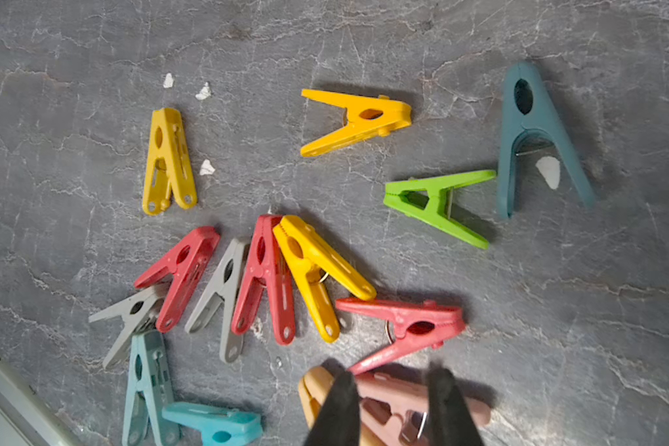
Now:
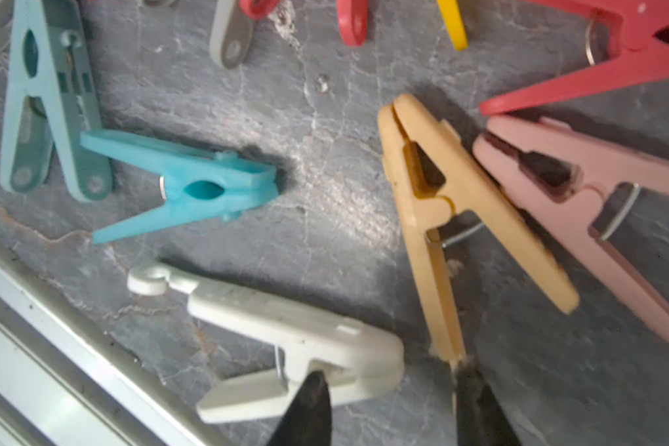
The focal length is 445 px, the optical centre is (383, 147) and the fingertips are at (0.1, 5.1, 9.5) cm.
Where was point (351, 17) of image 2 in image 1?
[280, 331]
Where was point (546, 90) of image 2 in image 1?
[374, 358]
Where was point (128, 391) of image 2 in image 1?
out of view
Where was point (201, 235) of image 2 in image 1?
out of view
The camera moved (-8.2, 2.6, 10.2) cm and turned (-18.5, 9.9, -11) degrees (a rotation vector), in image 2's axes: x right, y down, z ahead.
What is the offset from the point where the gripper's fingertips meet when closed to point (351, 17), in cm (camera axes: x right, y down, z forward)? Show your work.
In image 1: (280, 331)
Lens distortion: small
With the camera's turn undone = (280, 331) rotated by (18.5, -9.9, 11) degrees = (185, 155)
Disparity in x = 185 - 351 = -166 px
Pixels from centre = 185 - 383 = -198 px
Depth = (focal length · move right - pixels from centre · move ahead) / disparity = (445 · (-8.2) - (-198) · 10.2) / (-166) = (-3649 - (-2019.6)) / (-166) = -1629.4 / (-166) = 9.8 cm
Right of the camera ≈ -0.7 cm
Down from the camera ≈ -2.7 cm
Offset = (right, down, depth) - fingertips = (-0.7, -2.7, 9.8) - (0.1, 5.1, 9.5) = (-0.8, -7.8, 0.3) cm
Between the fingers? no
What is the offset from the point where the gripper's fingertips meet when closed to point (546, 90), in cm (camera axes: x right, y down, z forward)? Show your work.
In image 1: (374, 358)
Lens distortion: small
With the camera's turn undone = (374, 358) rotated by (18.5, -9.9, 11) degrees = (276, 192)
Disparity in x = 276 - 546 = -270 px
Pixels from centre = 276 - 383 = -107 px
Depth = (focal length · move right - pixels from centre · move ahead) / disparity = (445 · (-8.2) - (-107) · 10.2) / (-270) = (-3649 - (-1091.4)) / (-270) = -2557.6 / (-270) = 9.5 cm
Right of the camera = (x - centre x) · depth / focal length = (546 - 383) · 9.5 / 445 = 3.5 cm
Down from the camera = (y - centre y) · depth / focal length = (90 - 147) · 9.5 / 445 = -1.2 cm
Offset = (right, down, depth) - fingertips = (3.5, -1.2, 9.5) - (0.1, 5.1, 9.5) = (3.4, -6.3, 0.0) cm
Between the fingers? no
